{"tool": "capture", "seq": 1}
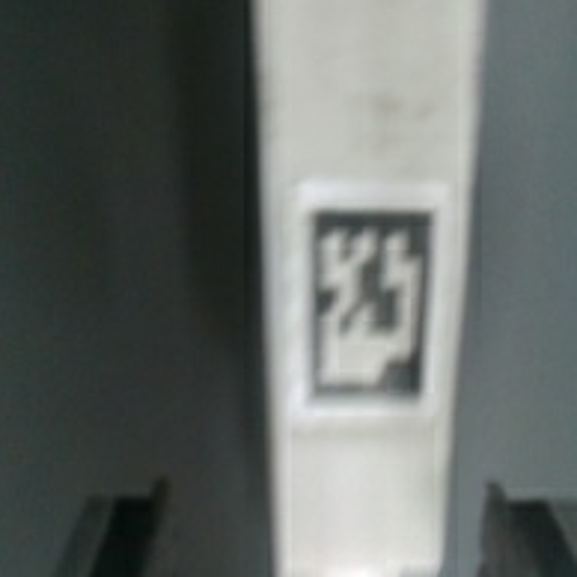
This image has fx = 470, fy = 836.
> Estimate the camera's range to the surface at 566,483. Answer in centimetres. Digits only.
12.7
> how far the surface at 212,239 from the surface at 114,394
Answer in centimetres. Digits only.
3.0
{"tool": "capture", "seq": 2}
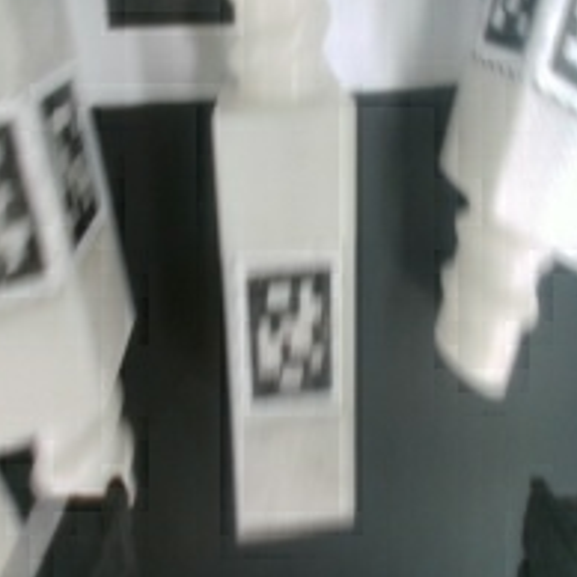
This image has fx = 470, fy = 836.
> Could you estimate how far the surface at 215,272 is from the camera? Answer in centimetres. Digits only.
14.1
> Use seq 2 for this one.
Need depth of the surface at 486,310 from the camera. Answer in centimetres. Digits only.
12.4
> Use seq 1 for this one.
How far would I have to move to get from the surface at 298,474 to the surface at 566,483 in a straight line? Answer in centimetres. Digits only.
8.6
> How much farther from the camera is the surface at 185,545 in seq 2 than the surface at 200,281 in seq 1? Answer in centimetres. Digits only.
5.7
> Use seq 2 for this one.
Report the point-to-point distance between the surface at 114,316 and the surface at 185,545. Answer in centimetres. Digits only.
5.8
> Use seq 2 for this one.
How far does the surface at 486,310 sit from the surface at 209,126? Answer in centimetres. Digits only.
8.0
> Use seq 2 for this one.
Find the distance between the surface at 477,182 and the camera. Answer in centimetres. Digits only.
11.8
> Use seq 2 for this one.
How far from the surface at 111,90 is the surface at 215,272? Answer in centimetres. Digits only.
4.0
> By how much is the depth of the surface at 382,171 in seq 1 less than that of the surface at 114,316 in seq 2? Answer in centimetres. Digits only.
5.4
